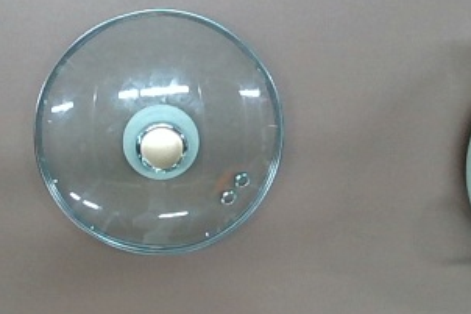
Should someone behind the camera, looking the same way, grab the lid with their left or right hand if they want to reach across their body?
right
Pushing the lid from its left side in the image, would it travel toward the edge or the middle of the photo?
the middle
